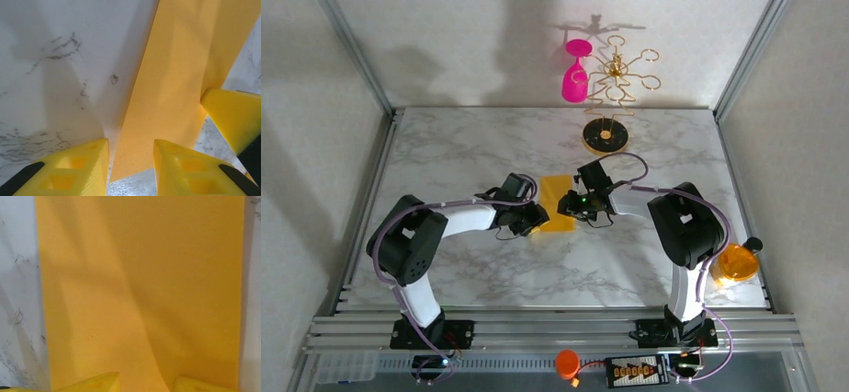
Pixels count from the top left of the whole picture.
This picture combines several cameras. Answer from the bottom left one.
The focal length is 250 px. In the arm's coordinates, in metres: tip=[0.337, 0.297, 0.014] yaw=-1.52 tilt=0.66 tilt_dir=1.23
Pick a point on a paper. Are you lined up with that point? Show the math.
Paper: pixel (136, 228)
Where the gripper would land if it went straight down: (156, 381)
Gap right in the picture ≈ -0.007 m
Gap up in the picture ≈ 0.057 m
Picture right, in the arm's axes = (cos(yaw), sin(yaw)) = (cos(-1.52), sin(-1.52)) = (0.051, -0.999)
Picture up, in the arm's axes = (-sin(yaw), cos(yaw)) = (0.999, 0.051)
Move = gap right * picture right + gap up * picture up = -0.007 * (0.051, -0.999) + 0.057 * (0.999, 0.051) = (0.057, 0.010) m
Target = tip + move = (0.337, 0.297) + (0.057, 0.010) = (0.394, 0.307) m
Distance to move = sqrt(0.057^2 + 0.010^2) = 0.058 m
Lined up (within 0.02 m)? 0.058 >= 0.02, so no
